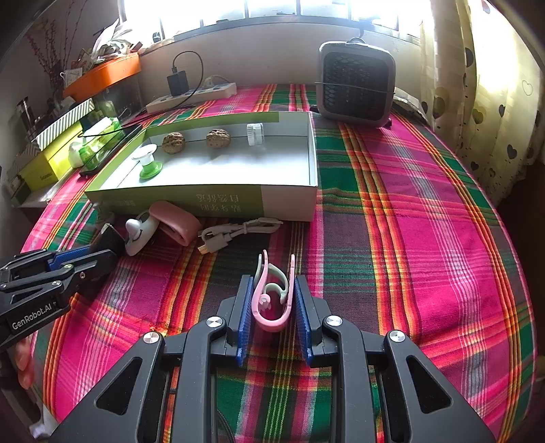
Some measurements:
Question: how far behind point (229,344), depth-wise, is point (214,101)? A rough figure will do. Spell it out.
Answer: thirty-three centimetres

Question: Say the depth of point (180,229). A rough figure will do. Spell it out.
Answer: fourteen centimetres

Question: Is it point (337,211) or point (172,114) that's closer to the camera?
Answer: point (337,211)

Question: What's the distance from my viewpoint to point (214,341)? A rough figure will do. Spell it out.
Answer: seven centimetres

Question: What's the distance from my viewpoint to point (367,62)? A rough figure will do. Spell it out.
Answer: nineteen centimetres

